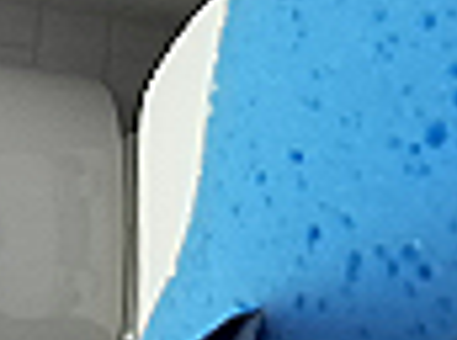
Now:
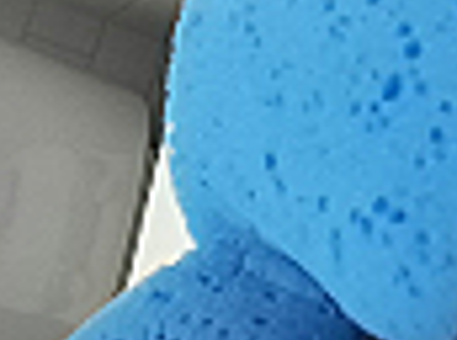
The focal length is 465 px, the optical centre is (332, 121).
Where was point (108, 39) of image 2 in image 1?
[49, 26]
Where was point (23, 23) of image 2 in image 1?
out of view
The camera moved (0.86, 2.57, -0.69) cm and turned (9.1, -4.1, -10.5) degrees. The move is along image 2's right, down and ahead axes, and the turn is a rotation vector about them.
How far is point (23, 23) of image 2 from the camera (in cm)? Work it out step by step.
In image 1: out of view, so can't triangulate
Depth: about 54.5 cm
